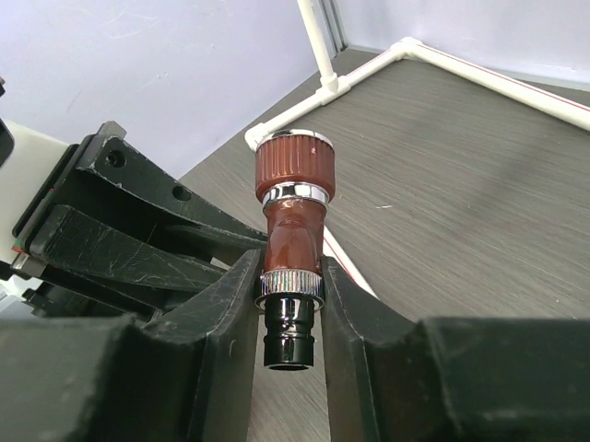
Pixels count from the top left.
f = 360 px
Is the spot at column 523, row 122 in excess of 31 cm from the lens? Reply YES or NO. YES
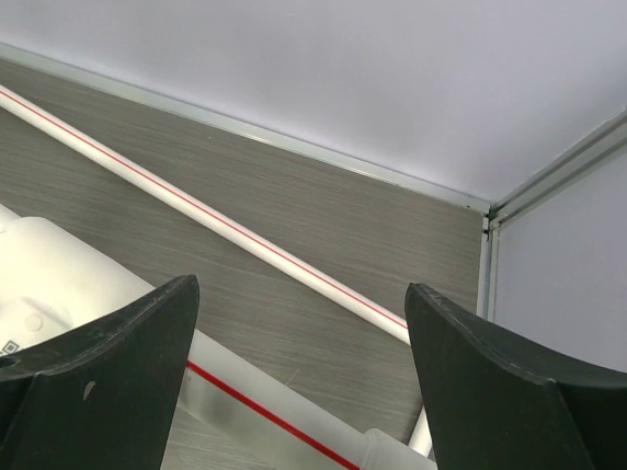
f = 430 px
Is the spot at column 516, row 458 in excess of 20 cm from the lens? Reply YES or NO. NO
